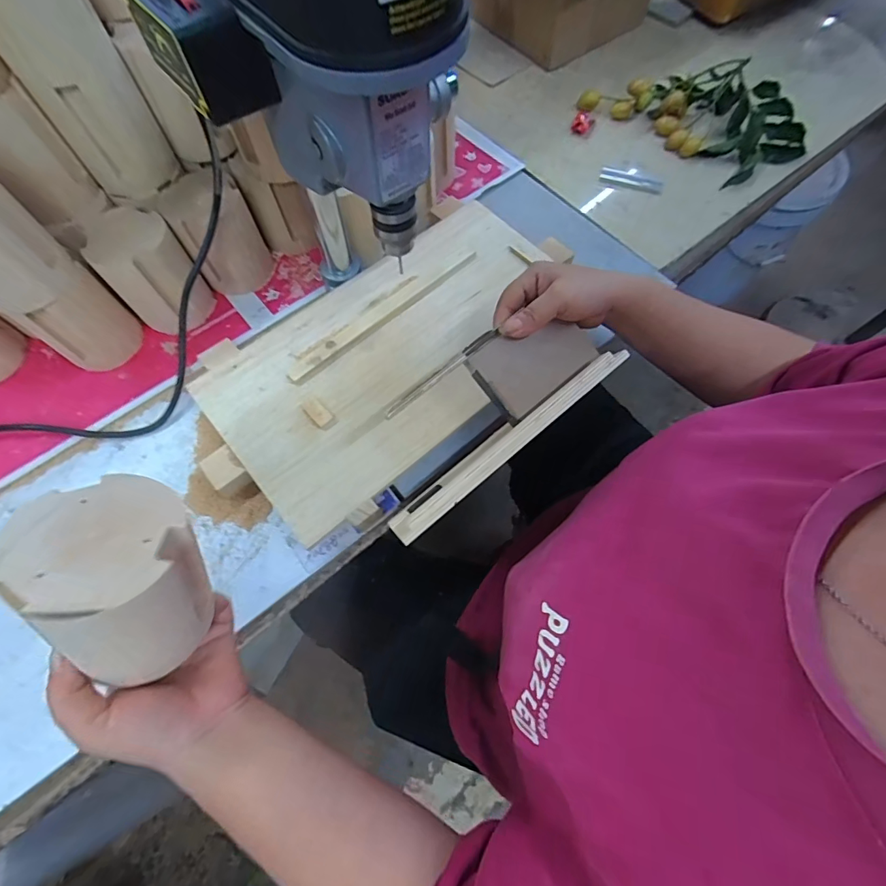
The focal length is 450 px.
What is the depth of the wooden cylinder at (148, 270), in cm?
46.4
